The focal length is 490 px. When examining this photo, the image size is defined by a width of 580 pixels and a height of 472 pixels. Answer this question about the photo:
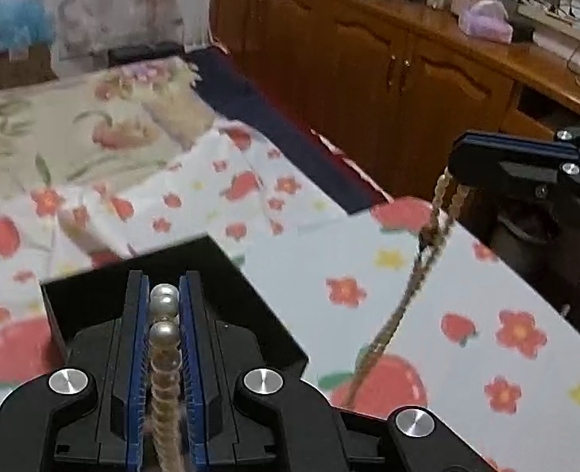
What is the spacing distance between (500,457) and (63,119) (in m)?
1.134

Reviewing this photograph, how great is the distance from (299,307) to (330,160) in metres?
0.753

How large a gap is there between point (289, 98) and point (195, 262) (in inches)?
66.61

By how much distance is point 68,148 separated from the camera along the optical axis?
3.262 ft

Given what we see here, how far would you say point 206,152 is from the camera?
38.54 inches

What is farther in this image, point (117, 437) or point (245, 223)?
point (245, 223)

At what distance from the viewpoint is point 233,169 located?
0.949 m

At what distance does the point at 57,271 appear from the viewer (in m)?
0.676

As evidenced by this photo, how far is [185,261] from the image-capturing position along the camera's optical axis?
351 millimetres

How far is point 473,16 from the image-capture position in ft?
4.285

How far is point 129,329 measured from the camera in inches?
3.68

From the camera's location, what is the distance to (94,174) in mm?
939

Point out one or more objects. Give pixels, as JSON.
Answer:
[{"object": "white pearl necklace", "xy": [166, 388]}, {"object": "table", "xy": [563, 388]}, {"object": "black box", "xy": [261, 324]}]

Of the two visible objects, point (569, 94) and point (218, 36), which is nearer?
point (569, 94)

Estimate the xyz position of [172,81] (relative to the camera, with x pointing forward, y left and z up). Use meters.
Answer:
(1.309, 0.325, 0.438)

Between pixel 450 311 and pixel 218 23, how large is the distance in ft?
6.916

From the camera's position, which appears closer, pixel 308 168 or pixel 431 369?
pixel 431 369

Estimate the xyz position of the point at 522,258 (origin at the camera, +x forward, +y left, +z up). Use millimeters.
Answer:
(1553, -808, -101)
